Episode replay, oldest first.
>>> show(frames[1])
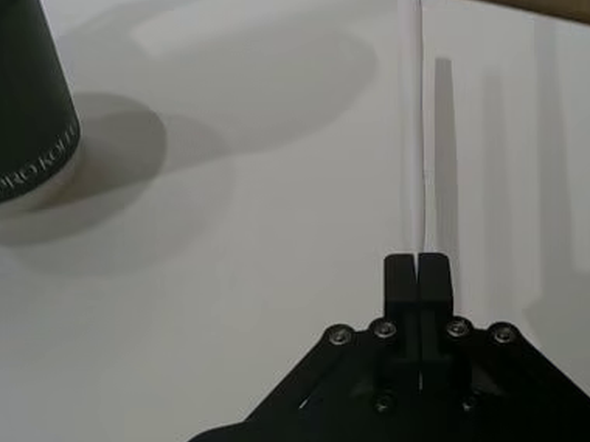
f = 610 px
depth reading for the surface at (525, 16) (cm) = 32.4
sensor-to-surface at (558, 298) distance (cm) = 22.4
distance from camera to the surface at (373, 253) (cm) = 24.1
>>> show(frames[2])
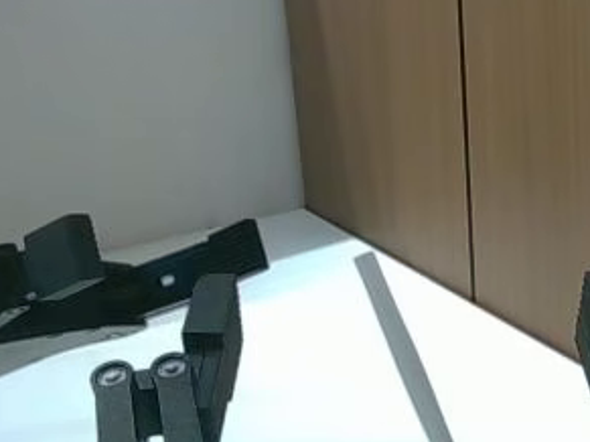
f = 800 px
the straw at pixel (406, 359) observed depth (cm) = 59.3
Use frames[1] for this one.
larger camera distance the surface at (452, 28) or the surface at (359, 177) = surface at (452, 28)
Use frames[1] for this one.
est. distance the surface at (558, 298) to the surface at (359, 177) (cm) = 9.6
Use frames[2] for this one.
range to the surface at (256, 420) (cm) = 54.2
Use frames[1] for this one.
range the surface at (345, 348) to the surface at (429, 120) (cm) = 16.3
